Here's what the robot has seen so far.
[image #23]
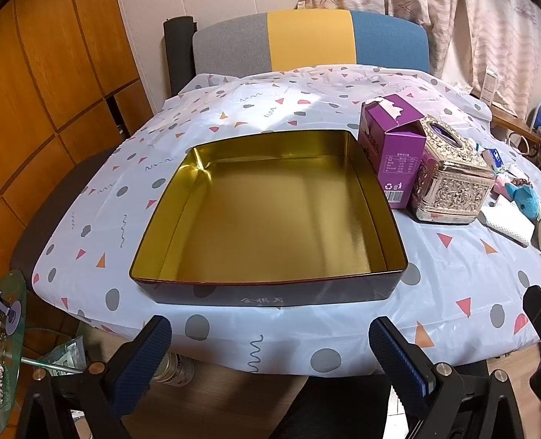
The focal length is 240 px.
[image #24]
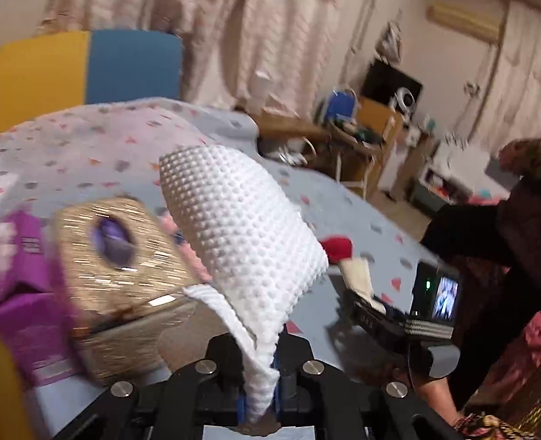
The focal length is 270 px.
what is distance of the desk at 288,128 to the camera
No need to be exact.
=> 1.13 m.
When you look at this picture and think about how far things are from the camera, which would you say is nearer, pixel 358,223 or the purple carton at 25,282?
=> The purple carton at 25,282.
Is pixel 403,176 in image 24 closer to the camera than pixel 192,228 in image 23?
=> No.
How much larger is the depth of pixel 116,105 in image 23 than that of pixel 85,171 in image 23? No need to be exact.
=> 0.40 m.
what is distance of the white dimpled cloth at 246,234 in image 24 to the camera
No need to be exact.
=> 0.10 m.
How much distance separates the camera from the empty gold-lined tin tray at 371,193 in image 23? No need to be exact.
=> 0.28 m.
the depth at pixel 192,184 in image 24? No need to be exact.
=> 0.10 m.
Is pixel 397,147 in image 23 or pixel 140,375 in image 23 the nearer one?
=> Pixel 140,375 in image 23.
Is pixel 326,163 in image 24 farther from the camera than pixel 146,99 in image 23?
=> Yes.
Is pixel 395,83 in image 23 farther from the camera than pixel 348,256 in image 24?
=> Yes.
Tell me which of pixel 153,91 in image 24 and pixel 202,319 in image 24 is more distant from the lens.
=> Pixel 153,91 in image 24.
